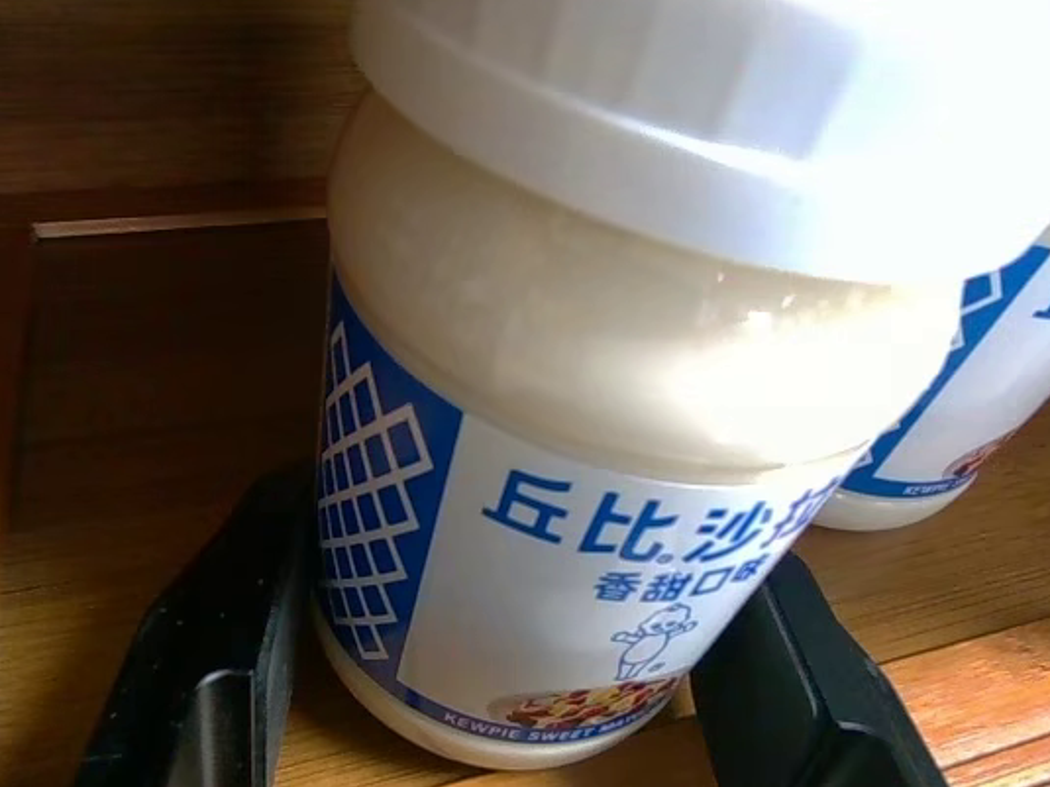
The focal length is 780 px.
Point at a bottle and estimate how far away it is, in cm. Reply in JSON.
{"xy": [650, 275], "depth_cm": 5.3}
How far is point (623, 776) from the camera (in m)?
0.10
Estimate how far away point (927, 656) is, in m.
0.13
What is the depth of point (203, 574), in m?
0.08
